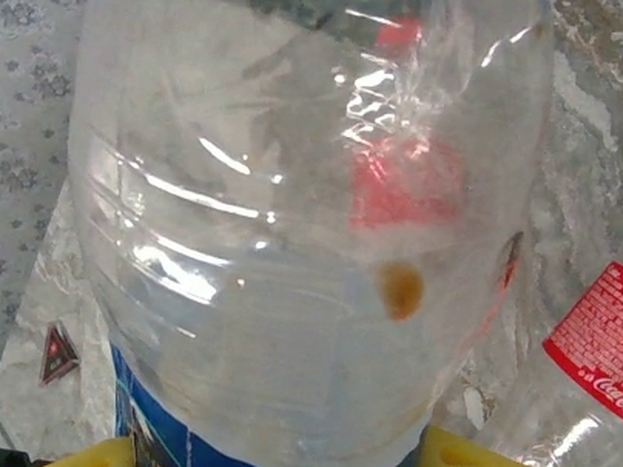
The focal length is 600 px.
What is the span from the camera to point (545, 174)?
1.066ft

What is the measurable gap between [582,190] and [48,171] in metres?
0.602

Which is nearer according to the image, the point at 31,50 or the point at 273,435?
the point at 273,435

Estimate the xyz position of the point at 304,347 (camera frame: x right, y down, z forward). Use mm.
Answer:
(-1, 13, 67)

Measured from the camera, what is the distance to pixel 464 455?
0.273 feet

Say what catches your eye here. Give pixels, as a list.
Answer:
- bottle (292,211)

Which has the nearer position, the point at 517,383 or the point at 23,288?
the point at 517,383

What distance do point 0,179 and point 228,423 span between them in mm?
702

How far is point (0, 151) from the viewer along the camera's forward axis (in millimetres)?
659

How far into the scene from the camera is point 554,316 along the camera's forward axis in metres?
0.308

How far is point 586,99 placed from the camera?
0.320 m

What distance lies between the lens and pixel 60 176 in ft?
2.353

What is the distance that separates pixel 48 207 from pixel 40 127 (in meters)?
0.100

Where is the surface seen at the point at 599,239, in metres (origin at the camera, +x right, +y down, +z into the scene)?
(0.139, 0.003, 0.302)

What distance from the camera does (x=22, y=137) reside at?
0.670 meters

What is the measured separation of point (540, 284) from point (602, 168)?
0.064 metres

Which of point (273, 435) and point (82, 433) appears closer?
point (273, 435)

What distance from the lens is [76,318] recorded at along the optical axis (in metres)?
0.592
